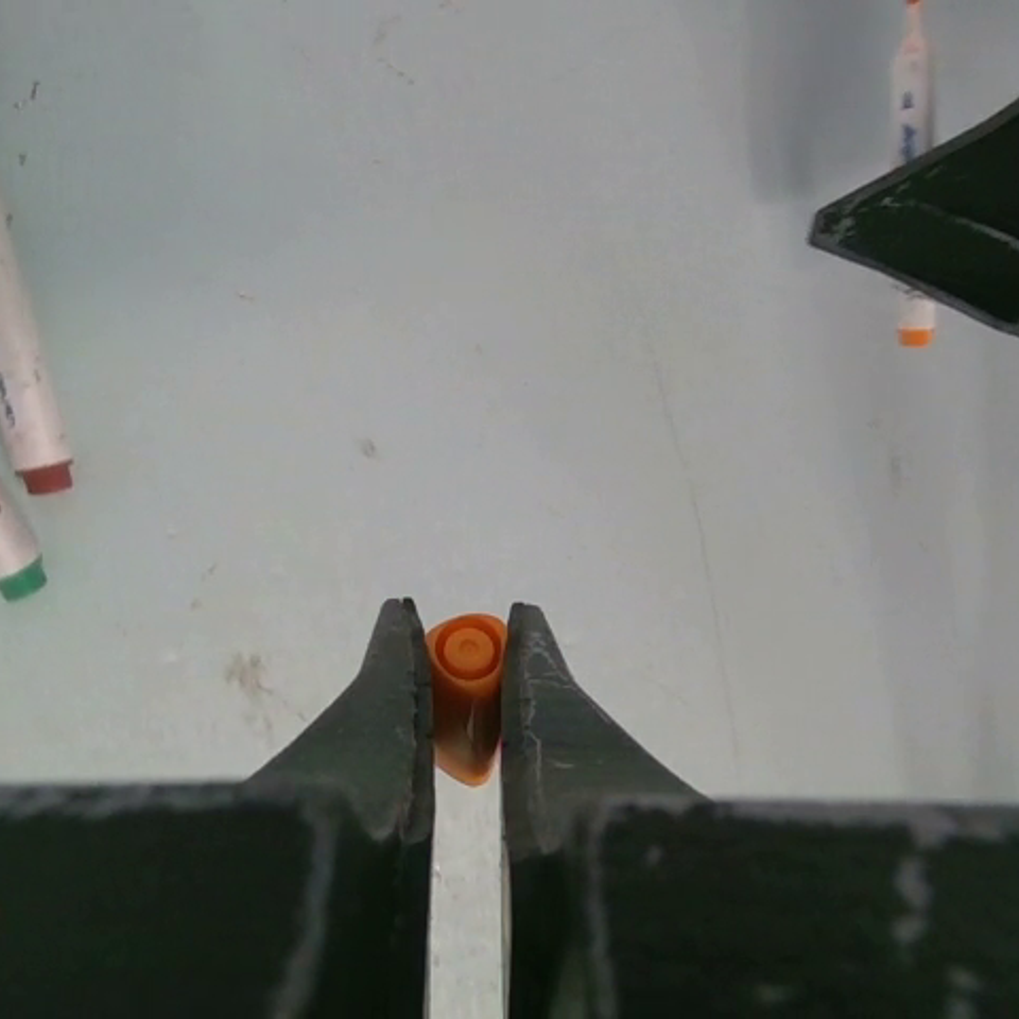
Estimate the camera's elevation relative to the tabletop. 24.2 cm
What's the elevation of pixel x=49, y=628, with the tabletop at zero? 0.0 cm
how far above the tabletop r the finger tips 11.4 cm
